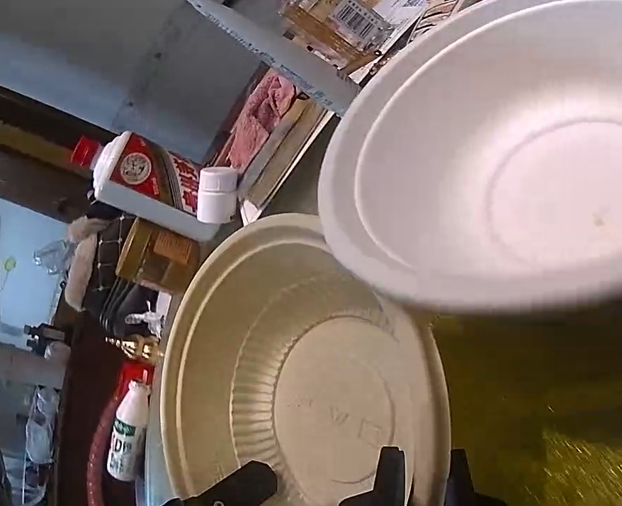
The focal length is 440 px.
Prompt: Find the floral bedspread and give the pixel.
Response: I can't spot any floral bedspread.

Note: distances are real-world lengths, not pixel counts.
Prompt: How long would a straight line from the spot at x=335, y=448 to the spot at x=465, y=434 be?
Response: Looks like 0.051 m.

